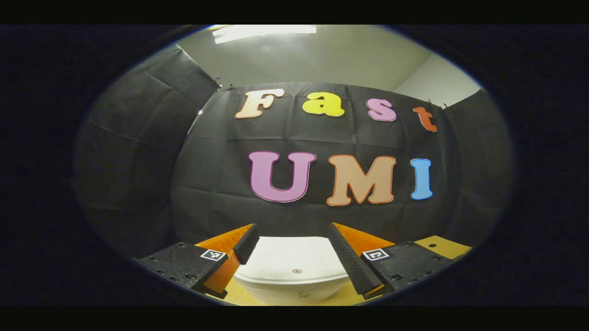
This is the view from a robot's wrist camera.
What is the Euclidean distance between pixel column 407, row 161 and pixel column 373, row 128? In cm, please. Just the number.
26.6
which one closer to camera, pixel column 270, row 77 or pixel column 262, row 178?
pixel column 262, row 178
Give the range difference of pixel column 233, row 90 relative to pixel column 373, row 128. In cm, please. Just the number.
19.2
